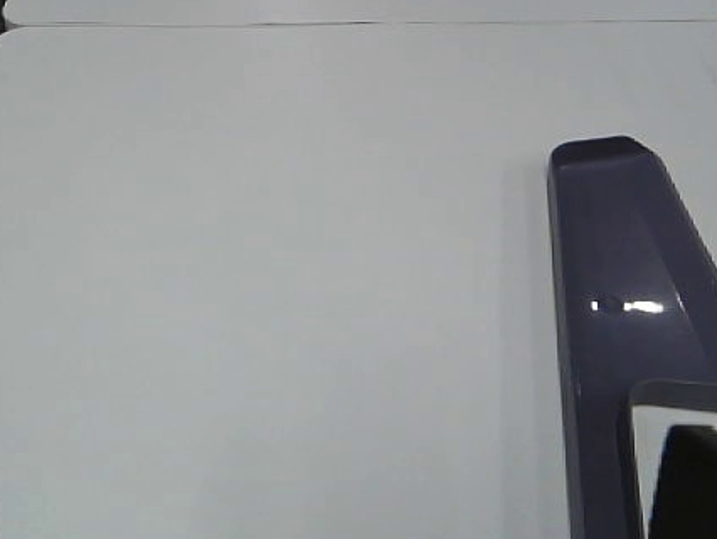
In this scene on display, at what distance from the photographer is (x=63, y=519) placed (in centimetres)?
38.0

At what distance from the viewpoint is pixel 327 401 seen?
42.5cm

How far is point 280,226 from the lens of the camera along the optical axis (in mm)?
502

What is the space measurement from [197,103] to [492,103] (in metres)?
0.205

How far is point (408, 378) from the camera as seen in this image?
436 millimetres

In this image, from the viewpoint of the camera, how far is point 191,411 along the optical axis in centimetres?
41.8

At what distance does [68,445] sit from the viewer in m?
0.404

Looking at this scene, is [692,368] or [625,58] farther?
[625,58]

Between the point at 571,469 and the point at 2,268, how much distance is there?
33.0 cm

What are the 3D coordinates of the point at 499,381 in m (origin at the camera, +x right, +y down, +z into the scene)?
(0.073, 0.058, 0.436)

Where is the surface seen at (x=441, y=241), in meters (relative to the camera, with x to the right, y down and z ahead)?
(0.050, -0.017, 0.498)

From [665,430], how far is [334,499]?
0.168 metres

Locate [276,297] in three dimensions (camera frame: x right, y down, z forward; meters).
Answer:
(-0.046, 0.016, 0.467)

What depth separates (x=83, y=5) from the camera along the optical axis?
2.125ft

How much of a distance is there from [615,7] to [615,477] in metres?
0.409

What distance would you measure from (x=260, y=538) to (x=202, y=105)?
1.030 feet

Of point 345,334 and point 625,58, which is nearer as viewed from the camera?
point 345,334

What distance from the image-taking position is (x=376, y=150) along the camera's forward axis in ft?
1.800

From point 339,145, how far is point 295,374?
0.181 metres

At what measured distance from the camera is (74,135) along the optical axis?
1.806 feet

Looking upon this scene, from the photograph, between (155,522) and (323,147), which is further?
(323,147)
